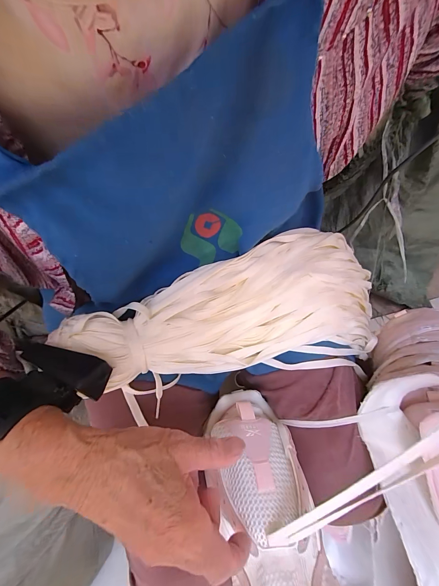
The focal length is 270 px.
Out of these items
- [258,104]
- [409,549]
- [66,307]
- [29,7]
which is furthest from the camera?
[66,307]

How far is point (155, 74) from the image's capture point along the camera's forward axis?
150 mm

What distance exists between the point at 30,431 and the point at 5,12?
0.703ft

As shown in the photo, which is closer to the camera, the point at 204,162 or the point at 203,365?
the point at 204,162

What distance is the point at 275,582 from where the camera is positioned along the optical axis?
0.195 meters

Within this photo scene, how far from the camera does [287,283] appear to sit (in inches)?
11.08

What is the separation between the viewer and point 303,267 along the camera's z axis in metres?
0.289

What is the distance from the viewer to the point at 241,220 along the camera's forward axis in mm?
250

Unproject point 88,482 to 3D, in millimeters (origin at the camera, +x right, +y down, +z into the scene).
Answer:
(-80, 115, 164)

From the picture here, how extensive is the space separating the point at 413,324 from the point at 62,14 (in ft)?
1.300

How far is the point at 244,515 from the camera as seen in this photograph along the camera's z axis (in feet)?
0.740

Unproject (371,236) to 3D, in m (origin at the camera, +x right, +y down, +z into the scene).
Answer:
(0.295, -0.110, 0.524)

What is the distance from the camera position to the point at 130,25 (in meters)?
0.131

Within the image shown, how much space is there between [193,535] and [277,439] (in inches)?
5.08

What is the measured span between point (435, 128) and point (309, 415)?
0.520 metres

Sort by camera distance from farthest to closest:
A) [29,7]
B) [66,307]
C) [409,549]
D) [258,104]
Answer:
[66,307]
[409,549]
[258,104]
[29,7]

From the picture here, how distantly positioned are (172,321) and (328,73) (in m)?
0.227

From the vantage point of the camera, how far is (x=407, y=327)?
32.4 cm

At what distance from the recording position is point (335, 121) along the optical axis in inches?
8.54

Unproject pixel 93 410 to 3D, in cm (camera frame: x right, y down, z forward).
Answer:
(-13.4, 12.4, 28.6)

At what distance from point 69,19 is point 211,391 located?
0.347m

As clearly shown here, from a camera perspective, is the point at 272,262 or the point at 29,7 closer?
the point at 29,7

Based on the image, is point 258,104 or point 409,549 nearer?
point 258,104
